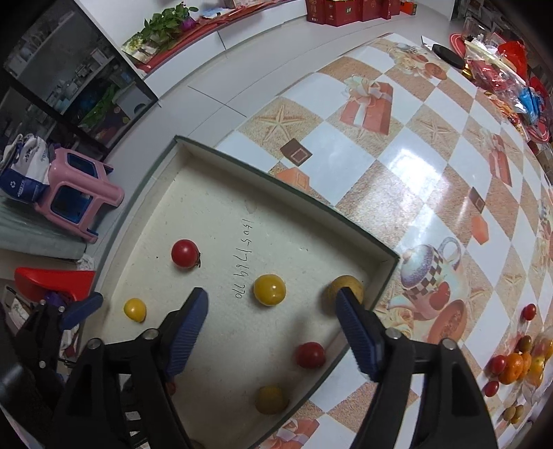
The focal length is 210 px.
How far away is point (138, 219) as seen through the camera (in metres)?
0.177

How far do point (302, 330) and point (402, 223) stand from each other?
0.401 ft

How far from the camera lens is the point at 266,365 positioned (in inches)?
5.67

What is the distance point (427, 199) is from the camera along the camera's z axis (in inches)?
6.42

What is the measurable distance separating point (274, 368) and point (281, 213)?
12.8 cm

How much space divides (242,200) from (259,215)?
2.0 centimetres

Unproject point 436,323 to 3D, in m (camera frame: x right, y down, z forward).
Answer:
(0.141, 0.084, 0.133)

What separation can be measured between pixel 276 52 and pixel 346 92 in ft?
4.238

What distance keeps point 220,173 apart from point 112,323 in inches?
8.14

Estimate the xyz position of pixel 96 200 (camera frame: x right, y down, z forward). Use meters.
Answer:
(-0.905, -0.139, 0.794)

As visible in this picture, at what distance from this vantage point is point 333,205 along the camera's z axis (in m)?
0.175

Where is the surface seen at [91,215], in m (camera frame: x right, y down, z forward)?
(-0.961, -0.066, 0.808)

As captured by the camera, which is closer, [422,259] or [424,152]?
[422,259]

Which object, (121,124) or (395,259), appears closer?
(395,259)

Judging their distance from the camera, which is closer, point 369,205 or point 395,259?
point 395,259

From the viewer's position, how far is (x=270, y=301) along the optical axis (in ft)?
0.464

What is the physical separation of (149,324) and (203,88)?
4.308 ft

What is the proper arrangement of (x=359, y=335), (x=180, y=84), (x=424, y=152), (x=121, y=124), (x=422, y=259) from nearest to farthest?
(x=359, y=335), (x=422, y=259), (x=424, y=152), (x=121, y=124), (x=180, y=84)

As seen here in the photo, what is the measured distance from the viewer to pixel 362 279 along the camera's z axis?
15.2 cm

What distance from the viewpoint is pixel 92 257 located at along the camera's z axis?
2.876ft

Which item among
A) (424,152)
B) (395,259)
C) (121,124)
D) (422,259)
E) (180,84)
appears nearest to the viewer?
(395,259)

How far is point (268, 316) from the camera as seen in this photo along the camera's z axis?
15.4cm

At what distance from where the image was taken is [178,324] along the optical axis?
7.2cm
